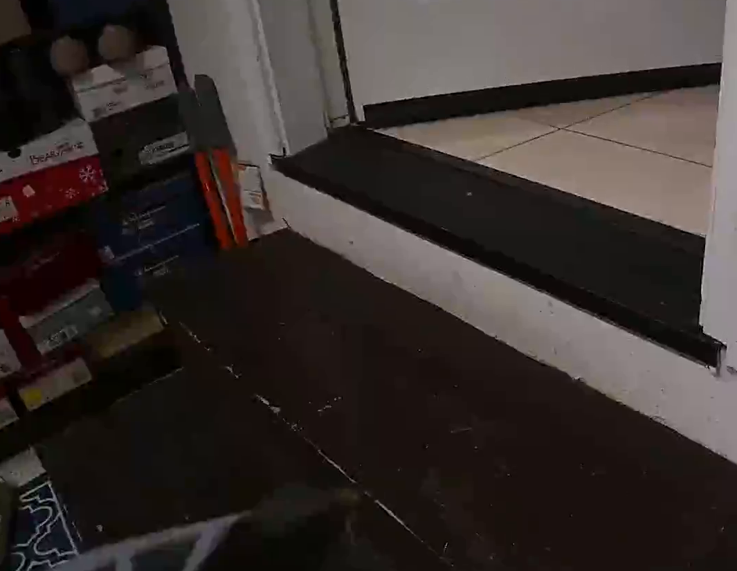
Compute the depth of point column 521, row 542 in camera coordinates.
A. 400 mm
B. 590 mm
B
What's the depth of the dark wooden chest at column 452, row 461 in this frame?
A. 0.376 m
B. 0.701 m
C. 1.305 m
B
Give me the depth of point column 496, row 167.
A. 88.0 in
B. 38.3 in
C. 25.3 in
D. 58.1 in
B
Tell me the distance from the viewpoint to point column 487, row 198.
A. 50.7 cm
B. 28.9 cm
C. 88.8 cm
C
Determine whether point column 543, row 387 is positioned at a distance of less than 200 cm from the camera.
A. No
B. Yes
B
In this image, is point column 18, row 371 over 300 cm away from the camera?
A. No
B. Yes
A
